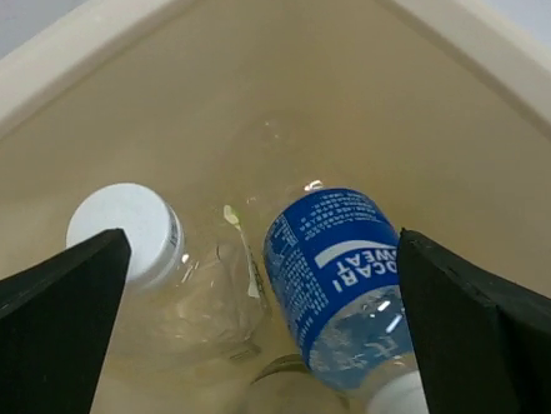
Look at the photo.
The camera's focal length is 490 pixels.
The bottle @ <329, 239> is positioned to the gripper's right.
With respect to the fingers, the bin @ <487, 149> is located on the right.
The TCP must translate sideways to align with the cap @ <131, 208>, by 1.9 inches to the left.
